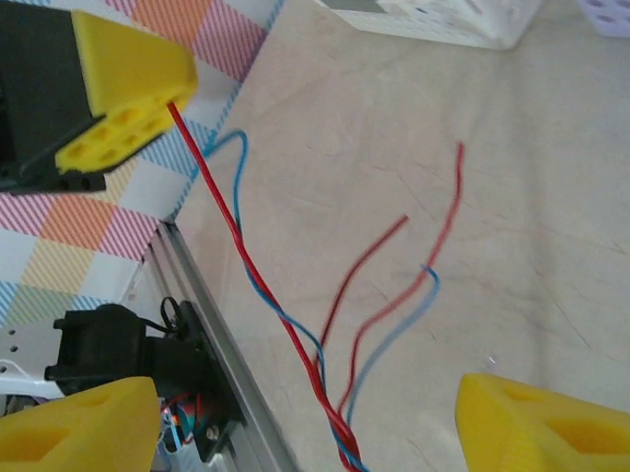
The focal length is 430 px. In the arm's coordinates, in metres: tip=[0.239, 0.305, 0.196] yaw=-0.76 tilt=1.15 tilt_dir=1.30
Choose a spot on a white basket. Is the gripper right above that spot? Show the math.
White basket: at (480, 10)
Where the gripper would land: (587, 428)
Gap right in the picture ≈ 0.024 m, ignoring height (the point only appears left of the landing spot because of the viewpoint)
Gap up in the picture ≈ 0.230 m
Picture right, in the arm's axes = (cos(yaw), sin(yaw)) = (cos(-0.76), sin(-0.76)) = (0.725, -0.689)
Picture up, in the arm's axes = (-sin(yaw), cos(yaw)) = (0.689, 0.725)
Move = gap right × picture right + gap up × picture up = 0.024 × (0.725, -0.689) + 0.230 × (0.689, 0.725) = (0.176, 0.150) m
Goal = tip + move = (0.239, 0.305) + (0.176, 0.150) = (0.415, 0.455) m
Length of the move = √(0.176² + 0.150²) = 0.231 m
Lined up (within 0.02 m)? 0.231 ≥ 0.02, so no
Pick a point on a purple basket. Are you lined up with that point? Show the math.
Purple basket: at (616, 0)
Where the gripper would land: (587, 428)
Gap right in the picture ≈ 0.079 m
Gap up in the picture ≈ 0.183 m
Picture right, in the arm's axes = (cos(yaw), sin(yaw)) = (cos(-0.76), sin(-0.76)) = (0.725, -0.689)
Picture up, in the arm's axes = (-sin(yaw), cos(yaw)) = (0.689, 0.725)
Move = gap right × picture right + gap up × picture up = 0.079 × (0.725, -0.689) + 0.183 × (0.689, 0.725) = (0.183, 0.078) m
Goal = tip + move = (0.239, 0.305) + (0.183, 0.078) = (0.422, 0.383) m
Length of the move = √(0.183² + 0.078²) = 0.199 m
Lined up (within 0.02 m)? 0.199 ≥ 0.02, so no
